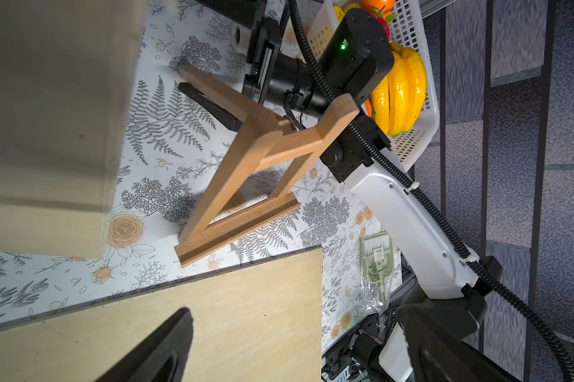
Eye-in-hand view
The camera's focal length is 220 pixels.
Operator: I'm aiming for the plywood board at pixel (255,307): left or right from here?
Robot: left
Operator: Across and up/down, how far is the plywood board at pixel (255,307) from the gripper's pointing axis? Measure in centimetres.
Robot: Move the gripper 7.3 centimetres left and 26.1 centimetres down.
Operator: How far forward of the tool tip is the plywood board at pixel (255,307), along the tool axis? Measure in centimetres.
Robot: Roughly 19.9 centimetres ahead of the tips.
